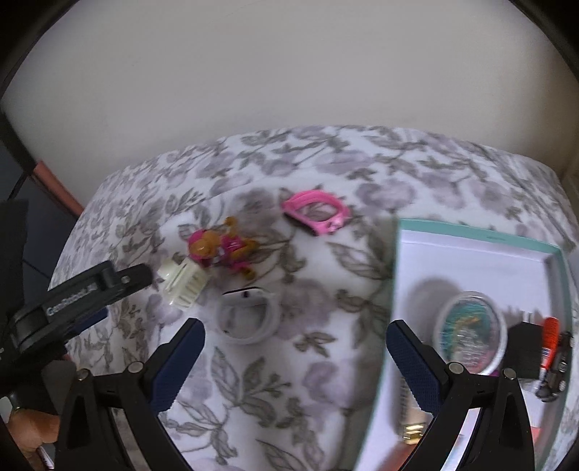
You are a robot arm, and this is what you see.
The surface at (x=188, y=418) lies at roughly 160mm from the camera.
The camera is separated from the surface at (x=377, y=215) by 220mm.
The camera sees the surface at (x=216, y=207) at a depth of 281mm.
The real-world distance between the surface at (x=419, y=97) and the surface at (x=216, y=207) is approximately 351mm.
From where the picture was taken, the surface at (x=241, y=138) is about 360mm away.
The surface at (x=248, y=110) lies at roughly 340mm from the camera.
The surface at (x=419, y=97) lies at roughly 239mm from the camera.
